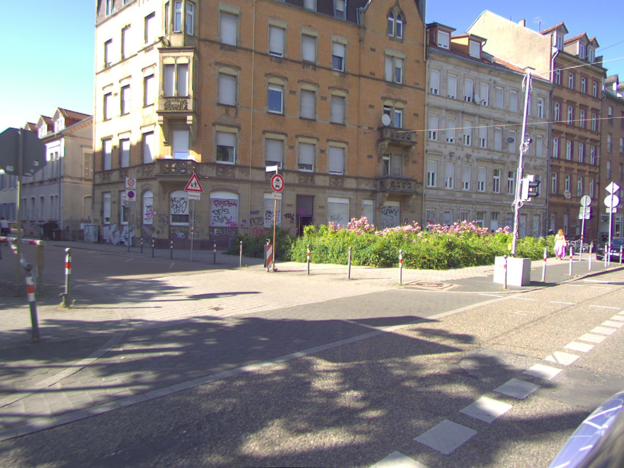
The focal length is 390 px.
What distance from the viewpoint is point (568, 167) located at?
38605 mm

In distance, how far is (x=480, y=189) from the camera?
32678mm

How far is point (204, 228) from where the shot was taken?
22.0 m

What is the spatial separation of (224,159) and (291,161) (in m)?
4.28

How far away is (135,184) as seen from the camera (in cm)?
2067

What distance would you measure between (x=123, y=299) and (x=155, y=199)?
51.9 feet

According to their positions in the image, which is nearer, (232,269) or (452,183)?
(232,269)

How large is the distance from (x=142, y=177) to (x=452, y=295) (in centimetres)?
1974

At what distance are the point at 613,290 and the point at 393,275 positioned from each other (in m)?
5.64

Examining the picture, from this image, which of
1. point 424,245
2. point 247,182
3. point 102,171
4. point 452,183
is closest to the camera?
point 424,245

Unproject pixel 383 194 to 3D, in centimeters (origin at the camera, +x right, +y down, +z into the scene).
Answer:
(495, -264, 2724)

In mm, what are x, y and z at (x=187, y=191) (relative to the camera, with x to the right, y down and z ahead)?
(-5003, -1636, 15230)

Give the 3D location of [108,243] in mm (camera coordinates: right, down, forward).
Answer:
(-13865, 627, 25474)

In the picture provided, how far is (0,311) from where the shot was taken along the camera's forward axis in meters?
6.16

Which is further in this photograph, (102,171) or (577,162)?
(577,162)

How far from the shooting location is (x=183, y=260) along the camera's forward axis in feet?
52.4

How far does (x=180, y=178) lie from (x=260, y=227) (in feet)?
18.3

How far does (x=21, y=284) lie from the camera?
29.0ft

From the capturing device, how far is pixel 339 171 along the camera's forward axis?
26657 millimetres

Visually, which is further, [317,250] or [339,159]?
[339,159]

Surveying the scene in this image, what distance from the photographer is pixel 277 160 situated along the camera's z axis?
2440cm

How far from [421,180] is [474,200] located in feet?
19.3

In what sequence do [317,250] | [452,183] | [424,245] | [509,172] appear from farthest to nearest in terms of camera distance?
[509,172]
[452,183]
[317,250]
[424,245]
